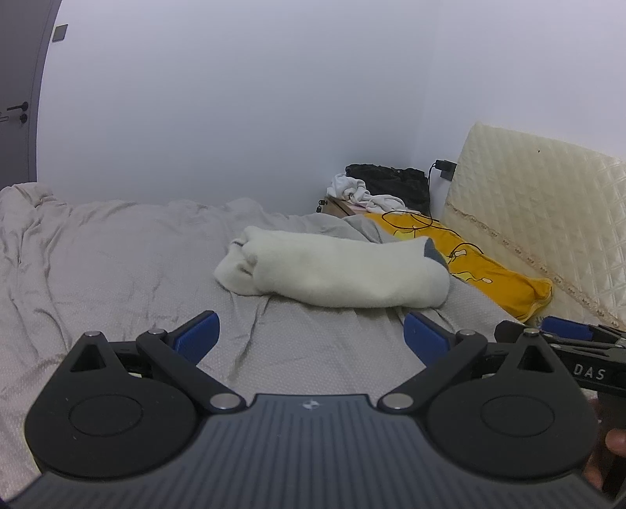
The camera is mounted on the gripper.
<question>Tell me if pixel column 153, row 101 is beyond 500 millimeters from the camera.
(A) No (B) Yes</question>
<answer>(B) Yes</answer>
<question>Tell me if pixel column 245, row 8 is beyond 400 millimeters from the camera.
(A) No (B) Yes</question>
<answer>(B) Yes</answer>
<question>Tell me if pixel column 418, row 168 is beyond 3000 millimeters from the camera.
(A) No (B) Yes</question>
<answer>(A) No</answer>
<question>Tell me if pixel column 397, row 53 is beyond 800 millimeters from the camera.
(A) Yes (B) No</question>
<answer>(A) Yes</answer>
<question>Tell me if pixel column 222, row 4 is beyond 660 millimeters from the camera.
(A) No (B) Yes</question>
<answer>(B) Yes</answer>
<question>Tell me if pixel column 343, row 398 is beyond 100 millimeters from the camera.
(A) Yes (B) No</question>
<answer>(B) No</answer>
